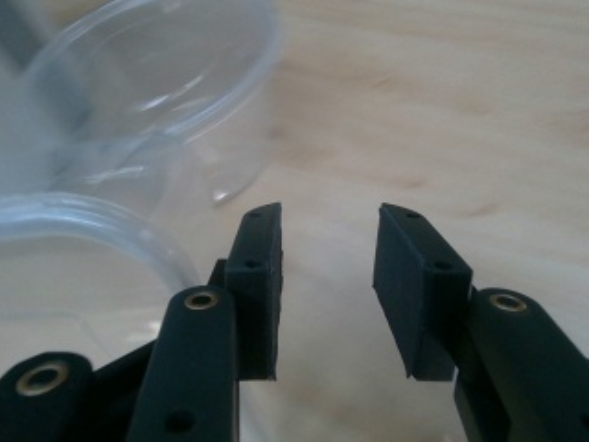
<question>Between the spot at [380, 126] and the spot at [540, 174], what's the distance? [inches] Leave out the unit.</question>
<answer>3.1</answer>
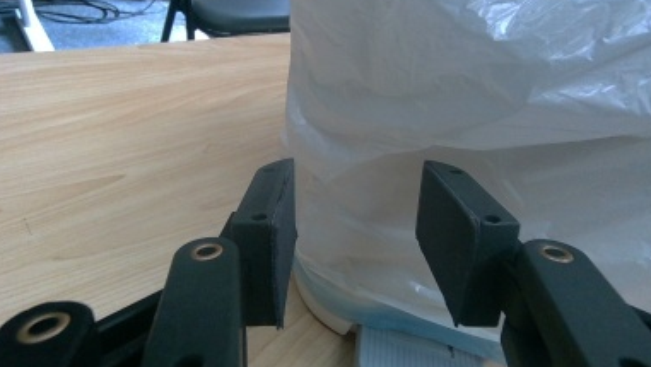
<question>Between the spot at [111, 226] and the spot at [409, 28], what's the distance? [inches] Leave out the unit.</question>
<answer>9.0</answer>
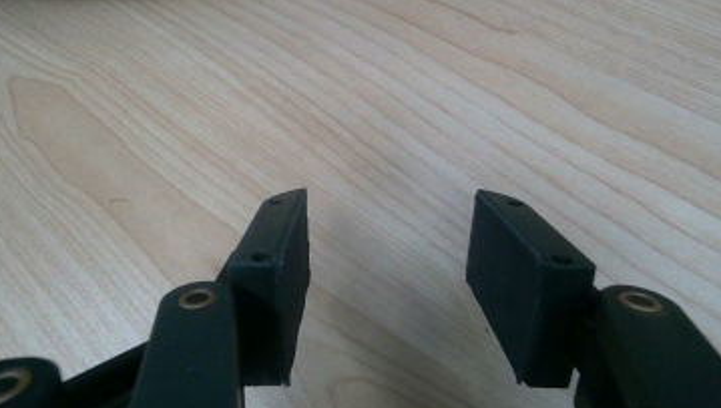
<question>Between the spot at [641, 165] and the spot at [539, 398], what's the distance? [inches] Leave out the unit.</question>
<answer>2.9</answer>
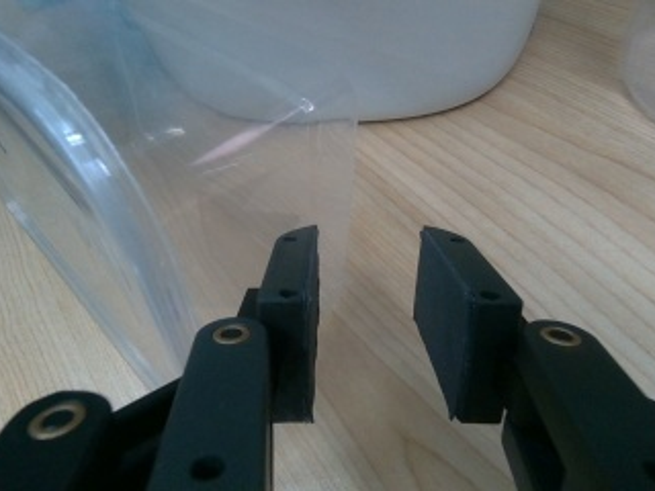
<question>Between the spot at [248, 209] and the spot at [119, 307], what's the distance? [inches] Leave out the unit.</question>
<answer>2.5</answer>
